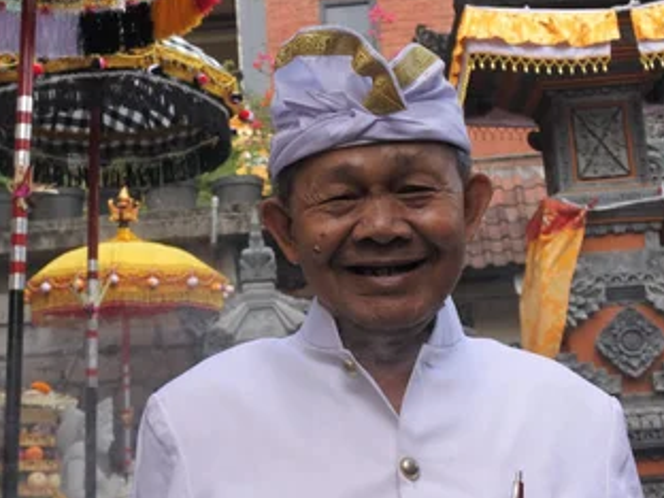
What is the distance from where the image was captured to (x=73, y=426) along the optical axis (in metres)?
10.0

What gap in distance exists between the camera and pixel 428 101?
2140 mm

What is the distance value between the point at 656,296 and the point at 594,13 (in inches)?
78.9

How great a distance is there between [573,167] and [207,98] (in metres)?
3.39

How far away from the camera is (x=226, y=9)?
20.8 m

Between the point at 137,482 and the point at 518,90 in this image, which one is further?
the point at 518,90

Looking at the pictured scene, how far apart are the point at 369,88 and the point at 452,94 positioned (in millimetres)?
168

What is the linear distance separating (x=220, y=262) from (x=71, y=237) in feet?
5.27

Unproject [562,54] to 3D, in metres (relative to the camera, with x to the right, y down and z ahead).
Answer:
(1.58, -1.34, 9.34)

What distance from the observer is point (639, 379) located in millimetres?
9447

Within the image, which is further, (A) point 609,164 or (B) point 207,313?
(B) point 207,313

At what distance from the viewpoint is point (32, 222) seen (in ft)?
46.2

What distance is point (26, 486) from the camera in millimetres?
9800

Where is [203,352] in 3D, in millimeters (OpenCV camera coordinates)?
(-1054, 847, 10949)

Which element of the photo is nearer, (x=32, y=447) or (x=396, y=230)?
(x=396, y=230)

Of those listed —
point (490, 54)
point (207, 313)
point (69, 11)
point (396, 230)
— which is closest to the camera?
point (396, 230)

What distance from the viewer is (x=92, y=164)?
7.43 metres

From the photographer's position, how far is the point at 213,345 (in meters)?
10.4

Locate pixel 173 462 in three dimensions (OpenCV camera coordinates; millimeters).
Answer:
(-241, 325, 2032)

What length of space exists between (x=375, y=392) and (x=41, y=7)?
4843 mm

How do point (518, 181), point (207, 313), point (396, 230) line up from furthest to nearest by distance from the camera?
1. point (518, 181)
2. point (207, 313)
3. point (396, 230)

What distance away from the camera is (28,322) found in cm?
1296

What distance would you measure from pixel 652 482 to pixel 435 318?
23.8 feet
